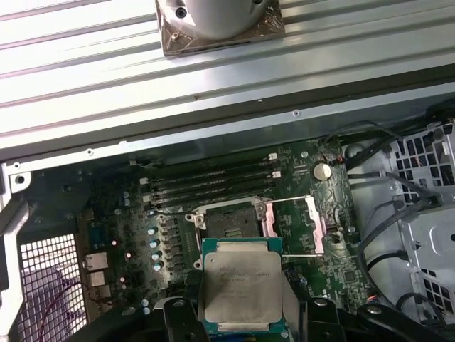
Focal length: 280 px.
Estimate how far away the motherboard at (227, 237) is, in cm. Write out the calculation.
Real span ≈ 30.4 cm
Endpoints: (87, 254), (355, 223)
Span in pixels = √((355 - 87)² + (254 - 223)²) = 270 px
Distance = focal length × real span / span in pixels = 280 × 30.4 / 270 = 31.5 cm
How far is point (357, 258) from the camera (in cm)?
32.0
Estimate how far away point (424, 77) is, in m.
0.183
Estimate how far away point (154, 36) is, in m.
0.372
